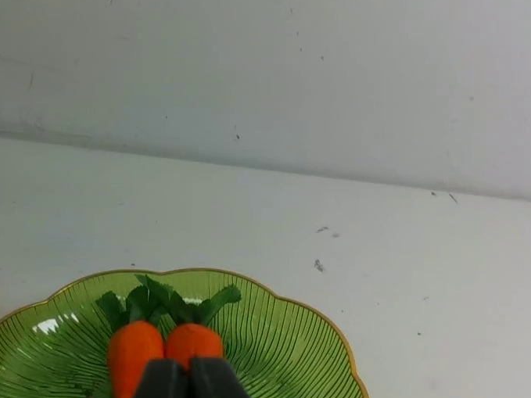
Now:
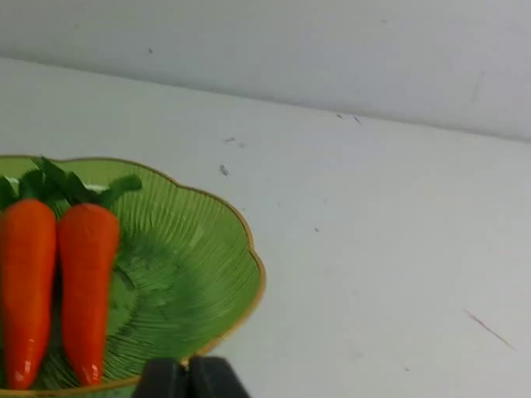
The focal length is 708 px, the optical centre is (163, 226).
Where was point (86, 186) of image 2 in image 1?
[187, 300]
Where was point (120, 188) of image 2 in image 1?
[220, 301]
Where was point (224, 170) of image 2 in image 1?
[319, 266]
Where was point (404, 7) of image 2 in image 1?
[495, 86]
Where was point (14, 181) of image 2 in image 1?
[121, 298]
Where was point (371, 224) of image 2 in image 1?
[472, 321]
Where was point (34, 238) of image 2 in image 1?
[146, 365]
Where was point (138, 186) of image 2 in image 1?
[236, 298]
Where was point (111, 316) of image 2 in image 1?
out of view
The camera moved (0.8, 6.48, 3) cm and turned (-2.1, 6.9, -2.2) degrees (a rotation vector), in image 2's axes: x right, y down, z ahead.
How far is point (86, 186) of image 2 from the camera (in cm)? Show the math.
Match in image 1: (187, 300)
Lens distortion: small
Corrected for the turn = (187, 300) rotated by (2.1, -6.9, 2.2) degrees = (99, 273)
Parallax in y = 273 - 186 = 87 px
Pixels from centre = 273 - 226 = 47 px
Depth = (focal length · move down - pixels from centre · move ahead) / parallax = (708 · 6.48 - 47 · 3) / 87 = (4587.84 - 141) / 87 = 4446.84 / 87 = 51.1 cm
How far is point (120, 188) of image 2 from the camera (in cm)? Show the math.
Match in image 1: (220, 301)
Lens distortion: small
Corrected for the turn = (220, 301) rotated by (2.1, -6.9, 2.2) degrees = (132, 275)
Parallax in y = 275 - 188 = 87 px
Pixels from centre = 275 - 226 = 49 px
Depth = (focal length · move down - pixels from centre · move ahead) / parallax = (708 · 6.48 - 49 · 3) / 87 = (4587.84 - 147) / 87 = 4440.84 / 87 = 51.0 cm
